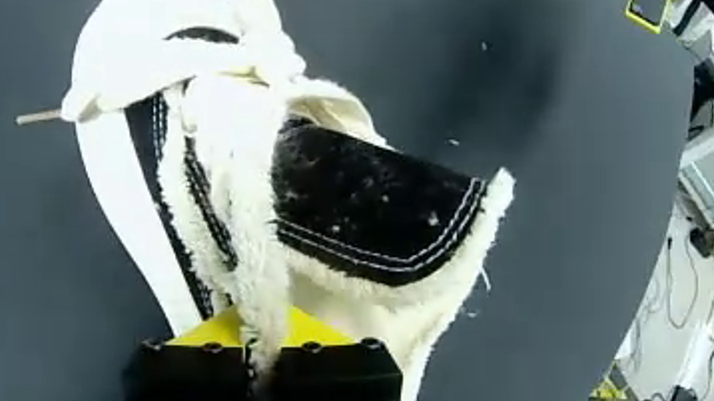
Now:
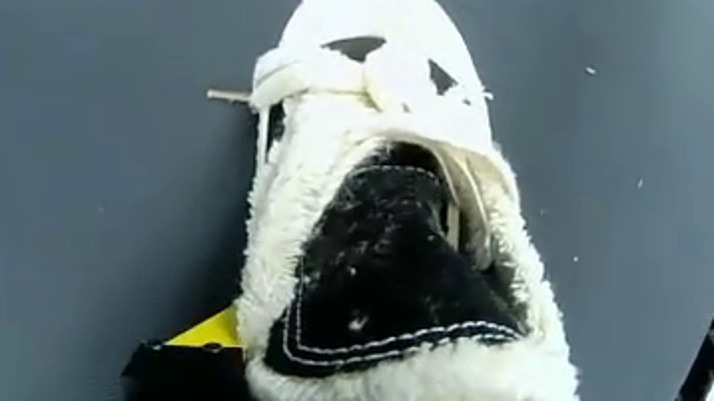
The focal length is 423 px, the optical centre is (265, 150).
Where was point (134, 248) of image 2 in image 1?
[51, 222]
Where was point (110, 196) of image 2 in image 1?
[44, 184]
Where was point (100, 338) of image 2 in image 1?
[16, 281]
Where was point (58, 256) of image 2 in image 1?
[2, 219]
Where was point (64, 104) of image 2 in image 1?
[29, 117]
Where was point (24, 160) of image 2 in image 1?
out of view
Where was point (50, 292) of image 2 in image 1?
out of view
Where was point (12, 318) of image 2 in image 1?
out of view
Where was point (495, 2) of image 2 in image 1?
[367, 79]
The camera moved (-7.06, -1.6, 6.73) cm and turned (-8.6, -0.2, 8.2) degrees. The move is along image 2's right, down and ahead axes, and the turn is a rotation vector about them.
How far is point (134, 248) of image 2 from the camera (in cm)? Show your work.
In image 1: (51, 222)
Lens distortion: too large to triangulate
Estimated depth ~ 17.9 cm
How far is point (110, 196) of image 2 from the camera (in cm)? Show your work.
In image 1: (44, 184)
Lens distortion: too large to triangulate
Estimated depth ~ 18.5 cm
